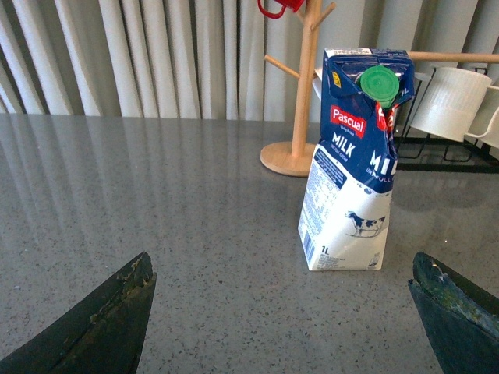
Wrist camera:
Question: Which way sideways should the green cap at (378,82) move so that it sits halfway across the photo horizontally?
Answer: left

Question: Which way, up or down in the image, would the green cap at (378,82) have to slide to end up at the carton at (344,224)?
Answer: down

Question: Is the carton at (344,224) to the left or right of the gripper in the image?
Answer: right

Question: Does a forward move of 9 centimeters take the gripper's fingertips past the green cap at (378,82)? Write 1 for yes and 0 for no.
Answer: 0

